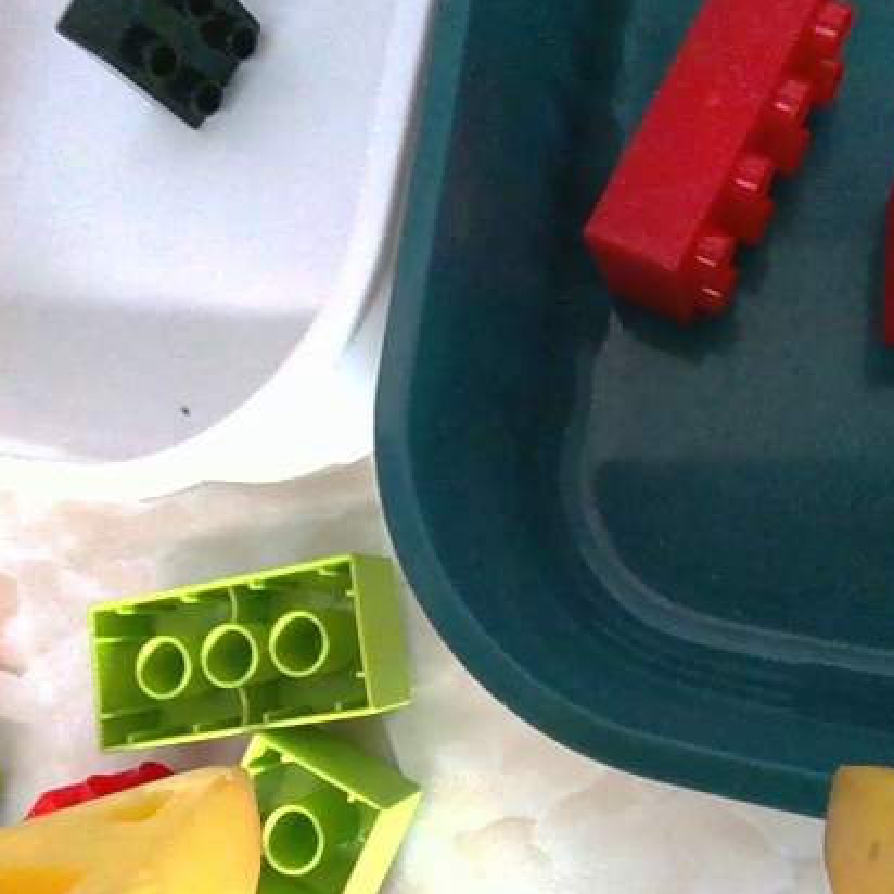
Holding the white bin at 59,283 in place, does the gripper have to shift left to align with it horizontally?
Yep.
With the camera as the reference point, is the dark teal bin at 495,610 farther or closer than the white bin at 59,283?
closer
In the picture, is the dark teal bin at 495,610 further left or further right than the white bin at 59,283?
right
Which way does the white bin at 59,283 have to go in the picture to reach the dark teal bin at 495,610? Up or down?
down
